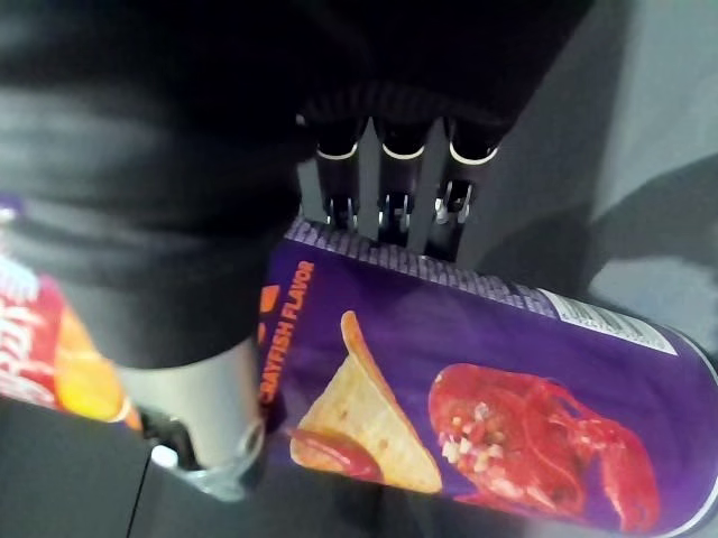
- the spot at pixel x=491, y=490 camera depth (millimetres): 90
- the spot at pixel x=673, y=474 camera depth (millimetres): 92
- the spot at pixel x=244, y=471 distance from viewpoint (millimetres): 77
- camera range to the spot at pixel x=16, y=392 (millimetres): 82
